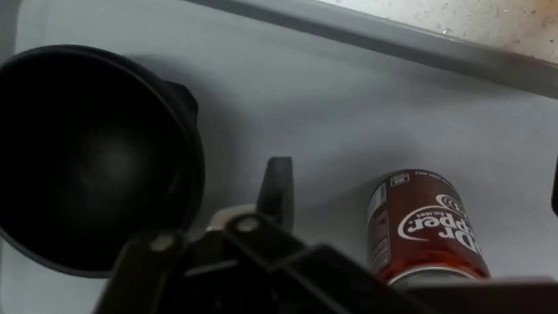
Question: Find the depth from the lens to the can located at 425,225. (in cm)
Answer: Around 22 cm.

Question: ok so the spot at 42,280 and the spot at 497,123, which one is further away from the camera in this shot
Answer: It's the spot at 42,280.

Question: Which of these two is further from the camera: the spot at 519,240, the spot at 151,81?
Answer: The spot at 519,240 is farther.

